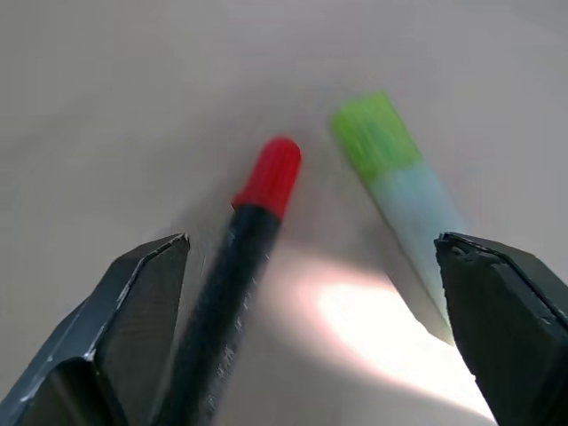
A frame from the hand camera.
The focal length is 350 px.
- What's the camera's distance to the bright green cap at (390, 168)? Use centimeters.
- 14.0 centimeters
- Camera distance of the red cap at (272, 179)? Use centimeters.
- 12.9 centimeters
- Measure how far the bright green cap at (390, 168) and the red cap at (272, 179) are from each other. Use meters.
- 0.049 meters
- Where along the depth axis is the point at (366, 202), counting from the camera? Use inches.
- 5.4 inches
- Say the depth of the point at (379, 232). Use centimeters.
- 13.5 centimeters
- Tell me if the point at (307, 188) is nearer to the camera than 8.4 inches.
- yes
